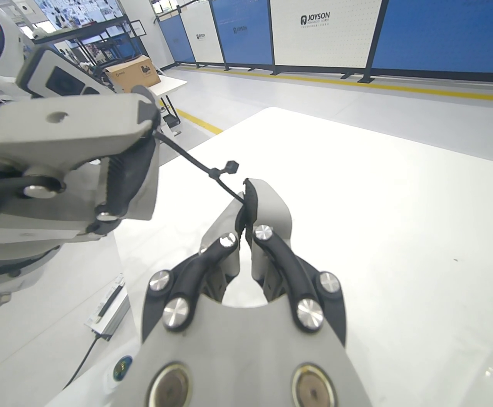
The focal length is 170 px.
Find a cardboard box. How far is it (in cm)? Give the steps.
Position in the image: (139, 71)
Opposite edges: (112, 82), (154, 67)
Size in the image = sqrt((154 - 112)^2 + (82 - 67)^2) = 45 px
Actual size: about 32.1 cm
Depth = focal length * actual size / size in the image = 170 * 32.1 / 45 = 121.3 cm
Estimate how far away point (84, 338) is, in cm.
81.1
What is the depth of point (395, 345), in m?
0.179
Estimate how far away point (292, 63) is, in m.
2.483
